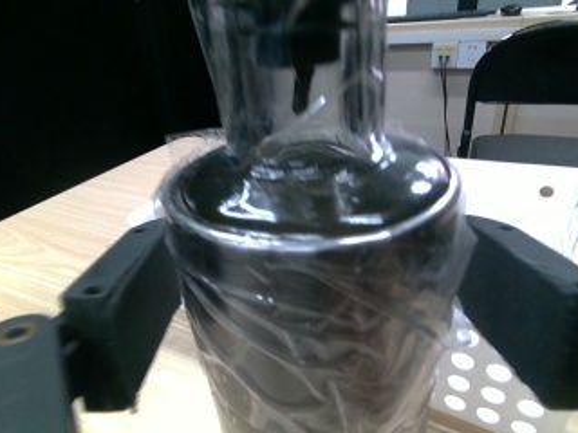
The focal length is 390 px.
[request] Please report how much more distance separates the camera from the spot at (560, 172) than from the spot at (551, 296). In cm, please.
[reply] 38.0 cm
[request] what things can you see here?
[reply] a dark object wrapped in clear plastic, black gripper fingers, a table, a white panel with round holes, a black chair and a wall outlet.
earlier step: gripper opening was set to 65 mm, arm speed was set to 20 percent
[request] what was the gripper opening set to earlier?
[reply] 65 mm
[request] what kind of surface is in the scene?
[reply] a light wood-look tabletop
[request] Could you estimate how far the point at (477, 379) is from the camera (cm)?
[reply] 17.2 cm
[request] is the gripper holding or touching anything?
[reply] its black fingers are on either side of a dark, plastic-wrapped object, but it's hard to tell if they're actually touching it.
